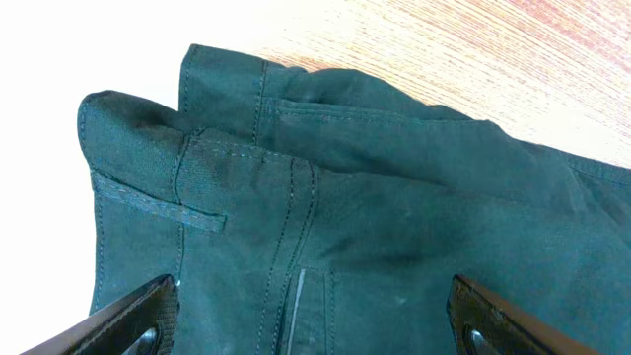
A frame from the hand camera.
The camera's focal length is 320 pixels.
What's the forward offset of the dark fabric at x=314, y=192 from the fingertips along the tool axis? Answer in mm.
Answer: 83 mm
